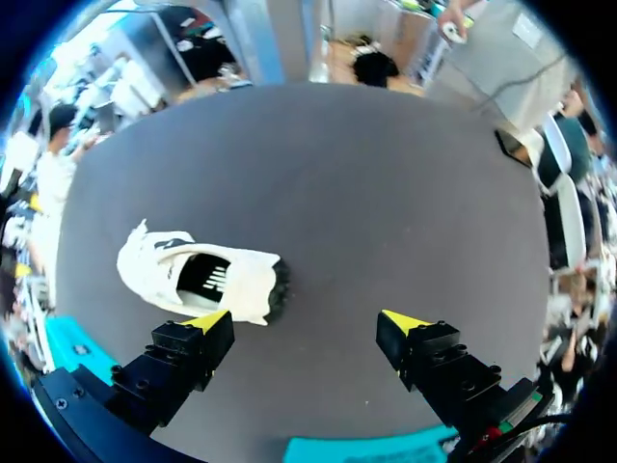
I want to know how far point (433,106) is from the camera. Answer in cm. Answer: 30.7 cm.
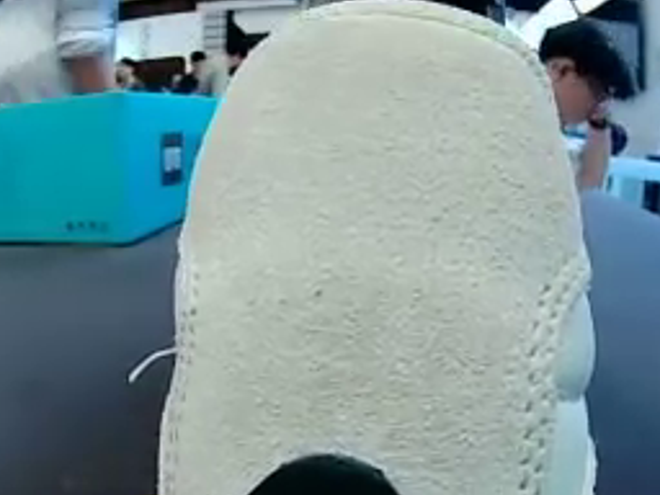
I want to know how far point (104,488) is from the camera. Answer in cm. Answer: 15.2 cm.
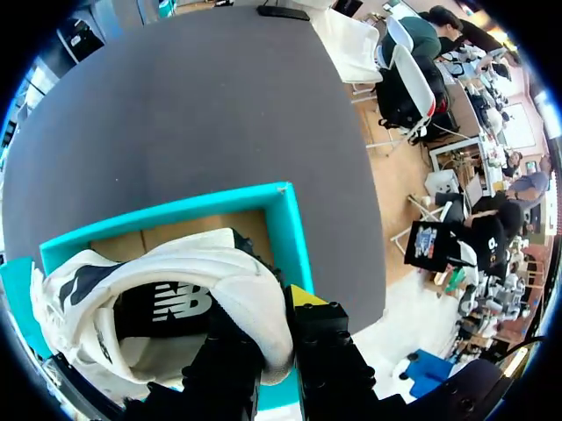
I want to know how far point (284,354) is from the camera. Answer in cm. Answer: 6.8 cm.
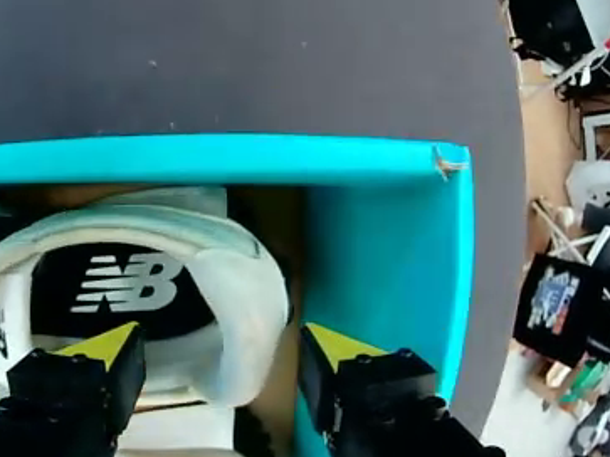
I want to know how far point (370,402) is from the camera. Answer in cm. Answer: 8.0 cm.
